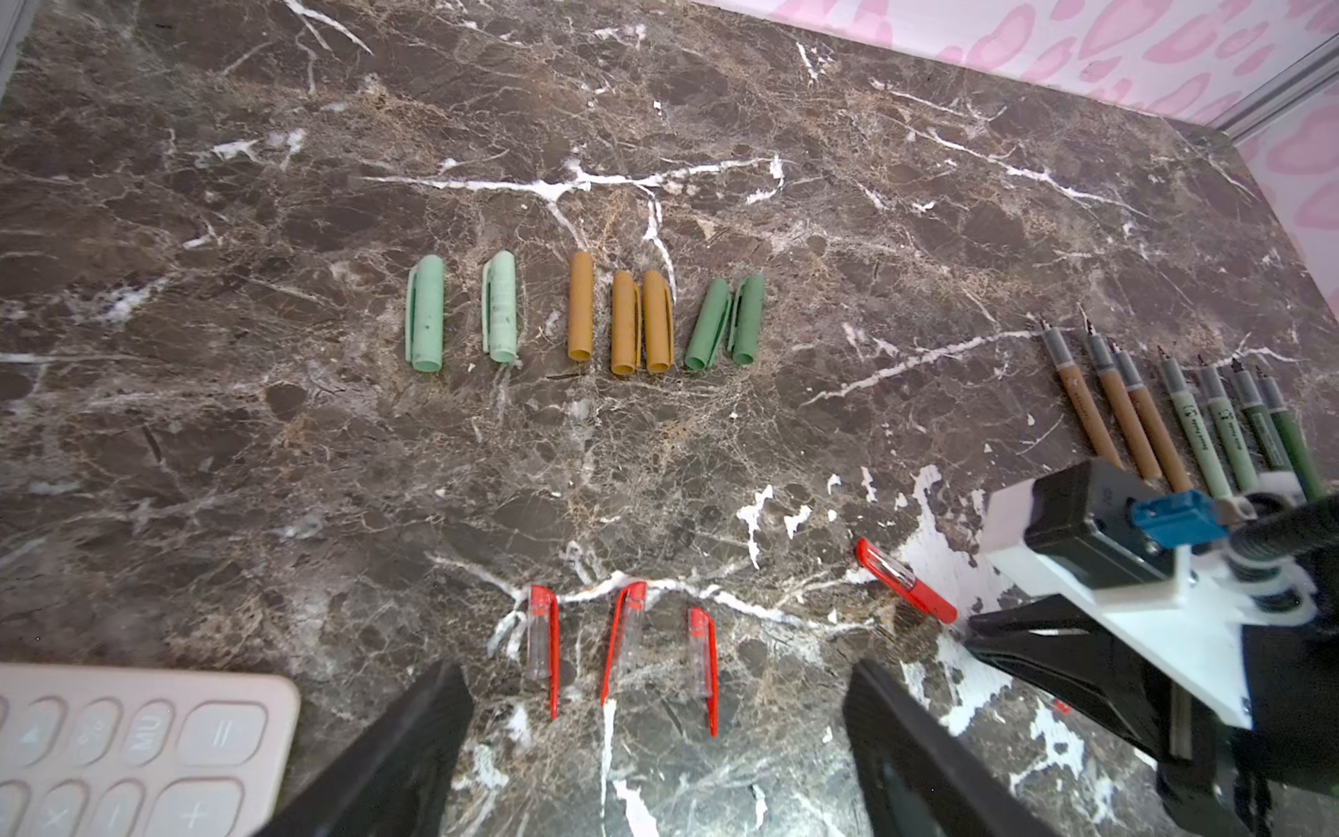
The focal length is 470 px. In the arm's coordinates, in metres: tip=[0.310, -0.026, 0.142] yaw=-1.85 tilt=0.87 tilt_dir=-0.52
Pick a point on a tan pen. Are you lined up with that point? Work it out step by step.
Tan pen: at (1137, 440)
Spot straight below the gripper: (575, 643)
Error right in the image: about 0.412 m
Error up in the image: about 0.124 m
Image right, in the arm's axes = (cos(yaw), sin(yaw)) = (cos(-1.85), sin(-1.85)) = (-0.276, -0.961)
Image up, in the arm's axes = (-sin(yaw), cos(yaw)) = (0.961, -0.276)
Move = error right * image right + error up * image up = 0.412 * (-0.276, -0.961) + 0.124 * (0.961, -0.276) = (0.005, -0.430) m
Target = tip + move = (0.310, -0.026) + (0.005, -0.430) = (0.315, -0.456) m
Length of the move = sqrt(0.005^2 + (-0.430)^2) = 0.430 m
Lined up (within 0.02 m)? 0.430 >= 0.02, so no
